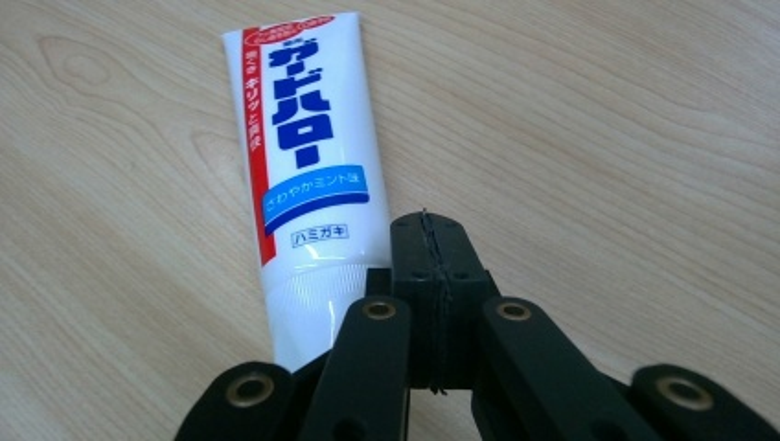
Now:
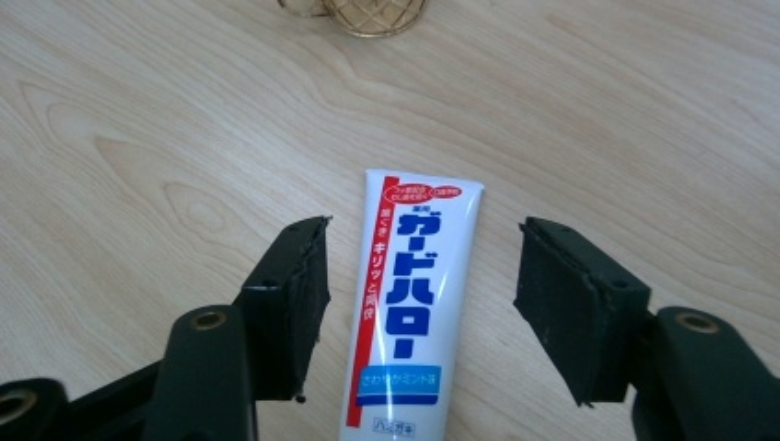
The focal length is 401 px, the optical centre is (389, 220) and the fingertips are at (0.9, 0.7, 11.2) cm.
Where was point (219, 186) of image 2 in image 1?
[106, 39]
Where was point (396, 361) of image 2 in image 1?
[301, 170]
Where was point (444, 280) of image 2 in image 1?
[338, 86]
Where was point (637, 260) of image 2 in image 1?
[595, 106]
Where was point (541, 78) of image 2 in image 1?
out of view
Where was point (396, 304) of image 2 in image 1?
[285, 121]
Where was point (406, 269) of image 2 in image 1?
[289, 91]
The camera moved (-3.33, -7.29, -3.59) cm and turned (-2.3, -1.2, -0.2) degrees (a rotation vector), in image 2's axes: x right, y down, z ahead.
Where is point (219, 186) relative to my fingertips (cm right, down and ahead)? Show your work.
Match in image 1: (106, 39)
Lens distortion: small
With the camera's turn undone = (106, 39) rotated by (2.3, 1.2, 0.2) degrees = (114, 21)
Parallax in y = 21 - 186 = -165 px
Pixels from centre = 21 - 220 = -199 px
Depth = (focal length * move down - pixels from centre * move ahead) / parallax = (401 * (-7.29) - (-199) * (-3.59)) / (-165) = (-2923.29 - 714.41) / (-165) = -3637.7 / (-165) = 22.0 cm
Right of the camera = (x - centre x) * depth / focal length = (219 - 389) * 22.0 / 401 = -9.3 cm
Down from the camera = (y - centre y) * depth / focal length = (186 - 220) * 22.0 / 401 = -1.9 cm
Offset = (right, down, depth) - fingertips = (-9.3, -1.9, 22.0) - (0.9, 0.7, 11.2) = (-10.2, -2.6, 10.8) cm
Between the fingers? no
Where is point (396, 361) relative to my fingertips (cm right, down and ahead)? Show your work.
Match in image 1: (301, 170)
Lens distortion: small
With the camera's turn undone = (301, 170) rotated by (2.3, 1.2, 0.2) degrees = (309, 154)
Parallax in y = 154 - 361 = -207 px
Pixels from centre = 154 - 220 = -66 px
Depth = (focal length * move down - pixels from centre * move ahead) / parallax = (401 * (-7.29) - (-66) * (-3.59)) / (-207) = (-2923.29 - 236.94) / (-207) = -3160.23 / (-207) = 15.3 cm
Right of the camera = (x - centre x) * depth / focal length = (396 - 389) * 15.3 / 401 = 0.3 cm
Down from the camera = (y - centre y) * depth / focal length = (361 - 220) * 15.3 / 401 = 5.4 cm
Offset = (right, down, depth) - fingertips = (0.3, 5.4, 15.3) - (0.9, 0.7, 11.2) = (-0.6, 4.7, 4.1) cm
Between the fingers? no
